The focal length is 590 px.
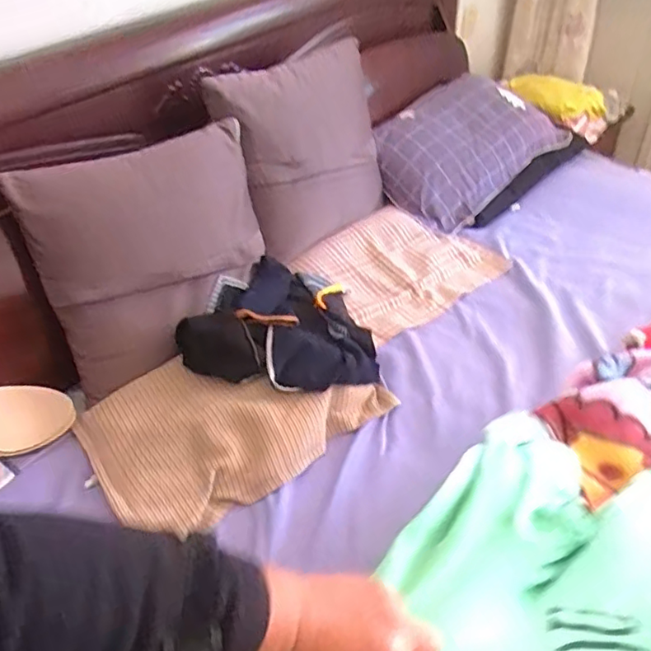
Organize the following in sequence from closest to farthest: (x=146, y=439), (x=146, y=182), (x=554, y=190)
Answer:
(x=146, y=439)
(x=146, y=182)
(x=554, y=190)

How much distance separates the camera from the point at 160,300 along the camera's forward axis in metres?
1.015

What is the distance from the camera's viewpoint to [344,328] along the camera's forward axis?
3.541 ft

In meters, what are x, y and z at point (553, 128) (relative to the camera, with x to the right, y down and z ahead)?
(0.649, -0.562, 1.675)

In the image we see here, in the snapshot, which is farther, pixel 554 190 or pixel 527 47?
pixel 527 47

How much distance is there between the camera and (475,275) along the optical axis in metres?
1.346

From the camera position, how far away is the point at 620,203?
1503mm

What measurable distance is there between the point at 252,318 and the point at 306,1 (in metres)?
1.072

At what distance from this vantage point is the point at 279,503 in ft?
2.889

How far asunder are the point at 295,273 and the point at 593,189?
88.5 centimetres

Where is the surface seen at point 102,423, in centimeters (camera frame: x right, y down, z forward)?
(-35.6, 15.7, 94.0)

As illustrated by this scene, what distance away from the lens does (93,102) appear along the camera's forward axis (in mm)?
1077

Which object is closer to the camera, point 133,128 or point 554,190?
point 133,128

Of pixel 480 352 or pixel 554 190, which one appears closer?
pixel 480 352

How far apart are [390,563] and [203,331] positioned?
22.98 inches

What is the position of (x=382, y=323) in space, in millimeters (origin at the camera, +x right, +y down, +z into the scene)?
(120, -4, 1228)

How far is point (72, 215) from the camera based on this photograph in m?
0.992

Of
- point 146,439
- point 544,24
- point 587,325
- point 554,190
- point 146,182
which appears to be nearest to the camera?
point 146,439

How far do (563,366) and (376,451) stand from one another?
38.9cm

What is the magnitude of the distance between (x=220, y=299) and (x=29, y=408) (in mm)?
368

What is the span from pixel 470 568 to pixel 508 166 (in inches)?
50.05

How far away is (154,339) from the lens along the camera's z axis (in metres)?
1.048

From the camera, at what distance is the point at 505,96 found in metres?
1.652
